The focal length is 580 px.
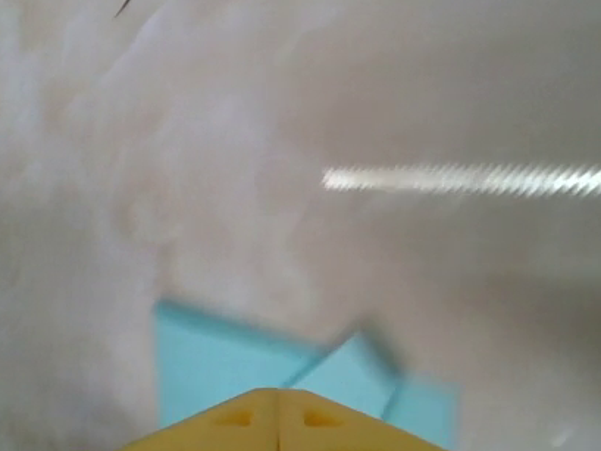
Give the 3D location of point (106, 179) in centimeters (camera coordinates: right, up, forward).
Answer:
(-6.1, 1.4, 17.8)

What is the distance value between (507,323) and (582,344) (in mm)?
13

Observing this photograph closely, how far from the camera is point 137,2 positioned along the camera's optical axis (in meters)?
0.157

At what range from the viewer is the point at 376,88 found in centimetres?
11.6

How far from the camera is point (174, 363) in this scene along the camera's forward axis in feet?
0.558

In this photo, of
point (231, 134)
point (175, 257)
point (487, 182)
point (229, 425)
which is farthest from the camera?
point (175, 257)

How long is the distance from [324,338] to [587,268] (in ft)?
0.194

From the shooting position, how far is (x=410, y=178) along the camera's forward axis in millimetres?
115

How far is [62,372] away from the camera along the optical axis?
0.212m

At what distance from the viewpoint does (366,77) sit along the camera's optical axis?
117mm

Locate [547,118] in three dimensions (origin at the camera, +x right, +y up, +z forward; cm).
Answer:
(4.1, 1.8, 9.8)

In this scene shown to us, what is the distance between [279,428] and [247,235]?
0.072 m

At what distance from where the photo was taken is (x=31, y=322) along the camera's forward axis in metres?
0.223

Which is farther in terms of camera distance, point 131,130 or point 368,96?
point 131,130

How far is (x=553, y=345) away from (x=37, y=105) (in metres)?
0.177

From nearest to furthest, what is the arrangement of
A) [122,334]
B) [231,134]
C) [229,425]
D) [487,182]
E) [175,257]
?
[229,425], [487,182], [231,134], [175,257], [122,334]

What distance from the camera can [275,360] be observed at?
14.5 cm

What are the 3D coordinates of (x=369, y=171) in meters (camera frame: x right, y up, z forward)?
(0.014, 0.011, 0.120)

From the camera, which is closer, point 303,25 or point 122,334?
point 303,25

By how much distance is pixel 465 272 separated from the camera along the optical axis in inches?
4.37

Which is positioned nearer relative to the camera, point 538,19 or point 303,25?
point 538,19

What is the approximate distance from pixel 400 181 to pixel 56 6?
0.440 ft
